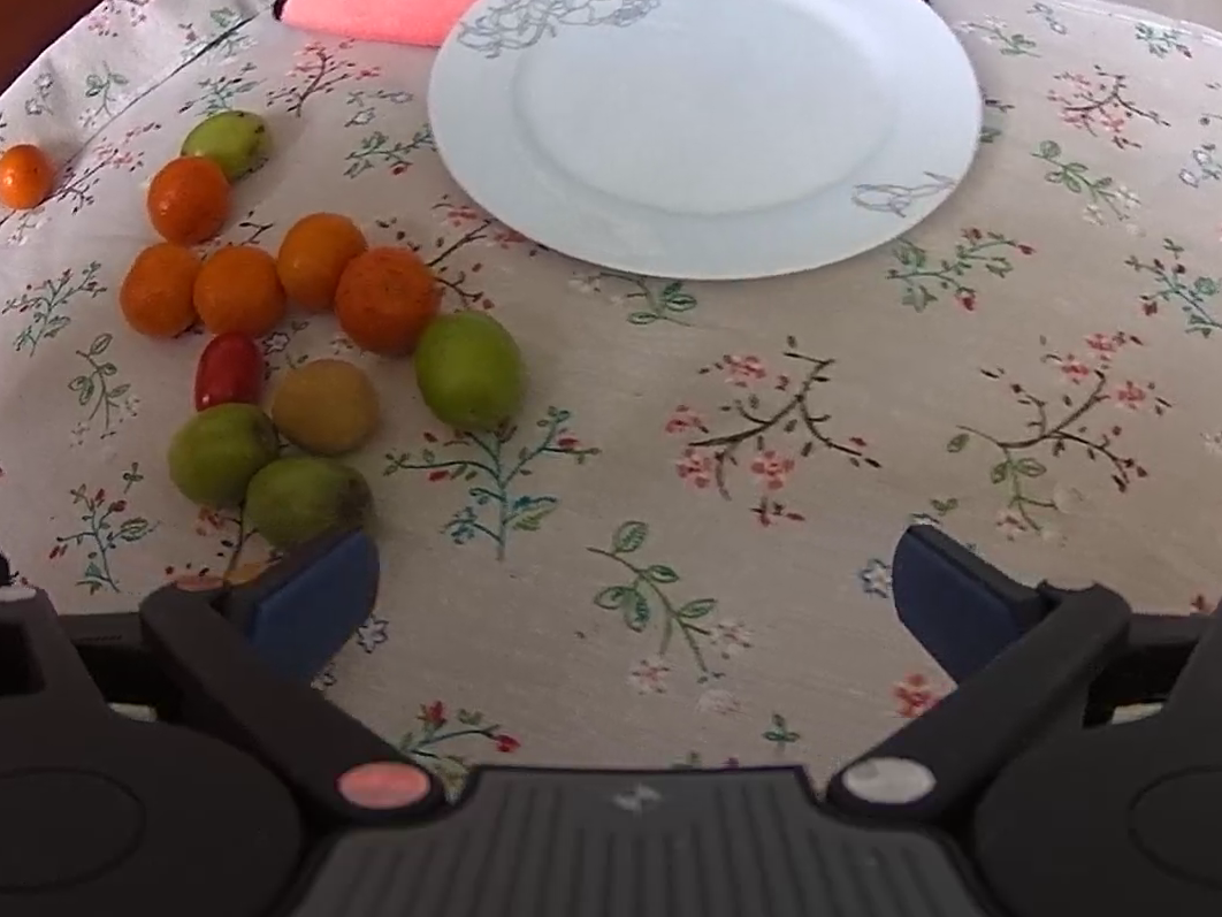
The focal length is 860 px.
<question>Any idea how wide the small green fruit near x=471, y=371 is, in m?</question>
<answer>0.029m</answer>
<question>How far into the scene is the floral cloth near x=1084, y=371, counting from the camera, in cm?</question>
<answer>23.9cm</answer>
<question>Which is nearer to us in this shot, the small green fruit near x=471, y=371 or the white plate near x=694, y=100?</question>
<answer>the small green fruit</answer>
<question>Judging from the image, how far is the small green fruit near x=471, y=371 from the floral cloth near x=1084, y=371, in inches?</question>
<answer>7.2in</answer>
